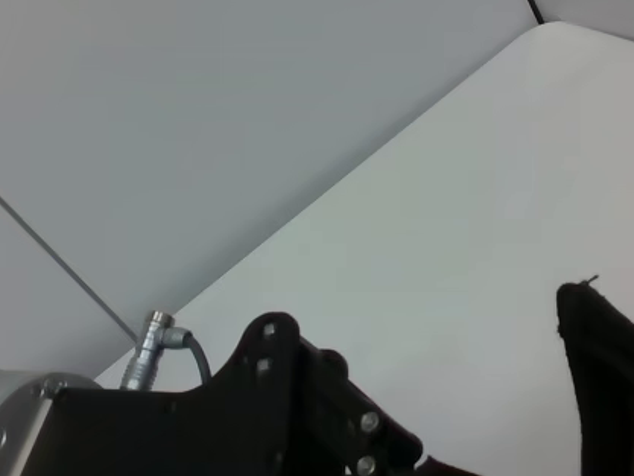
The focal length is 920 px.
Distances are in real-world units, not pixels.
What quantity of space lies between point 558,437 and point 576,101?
26.4 centimetres

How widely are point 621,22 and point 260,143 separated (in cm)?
27.0

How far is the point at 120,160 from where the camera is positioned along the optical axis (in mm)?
656

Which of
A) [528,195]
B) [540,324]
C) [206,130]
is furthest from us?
[206,130]

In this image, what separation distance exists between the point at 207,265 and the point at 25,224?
0.472 feet

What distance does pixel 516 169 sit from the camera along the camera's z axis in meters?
0.61

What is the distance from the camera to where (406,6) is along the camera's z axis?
27.30 inches

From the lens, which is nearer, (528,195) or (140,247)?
(528,195)

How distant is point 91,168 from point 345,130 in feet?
0.65

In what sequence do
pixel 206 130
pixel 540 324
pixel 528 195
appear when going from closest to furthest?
pixel 540 324 < pixel 528 195 < pixel 206 130

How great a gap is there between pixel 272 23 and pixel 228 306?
207 mm

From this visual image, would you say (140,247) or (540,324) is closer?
(540,324)

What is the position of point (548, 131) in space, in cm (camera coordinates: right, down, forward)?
(15.4, -7.1, 61.9)

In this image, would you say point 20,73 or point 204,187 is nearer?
point 20,73

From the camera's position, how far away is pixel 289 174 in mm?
714

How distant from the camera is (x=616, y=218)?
0.53 meters

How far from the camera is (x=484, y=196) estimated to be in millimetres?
604

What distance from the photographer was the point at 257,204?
0.71 metres

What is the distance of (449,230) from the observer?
0.60 m

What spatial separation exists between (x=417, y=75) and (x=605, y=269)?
0.27 m

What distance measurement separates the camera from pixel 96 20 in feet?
2.00

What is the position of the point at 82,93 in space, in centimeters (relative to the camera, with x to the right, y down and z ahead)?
(-16.1, -9.9, 62.5)

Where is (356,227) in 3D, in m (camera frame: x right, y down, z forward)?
(0.028, -0.008, 0.651)
